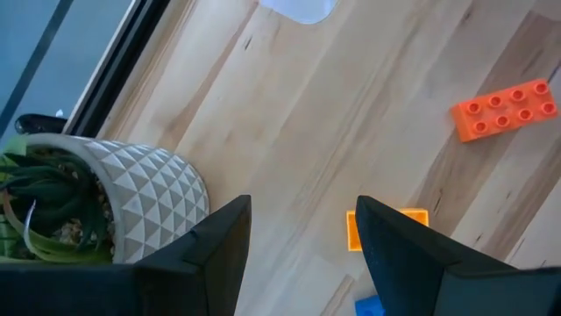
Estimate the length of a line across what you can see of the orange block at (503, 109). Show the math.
Real size ≈ 3.1 cm
Endpoints: (498, 91), (509, 130)
Size in the image = √((509 − 498)² + (130 − 91)²) = 41 px
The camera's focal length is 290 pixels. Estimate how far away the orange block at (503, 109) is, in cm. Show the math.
Depth = focal length × real size / size in the image = 290 × 3.1 / 41 = 21.9 cm
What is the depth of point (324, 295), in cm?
25.3
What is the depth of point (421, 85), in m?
0.248
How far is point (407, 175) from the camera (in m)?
0.246
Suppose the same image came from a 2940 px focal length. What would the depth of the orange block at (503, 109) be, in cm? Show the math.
Depth = focal length × real size / size in the image = 2940 × 3.1 / 41 = 222.3 cm
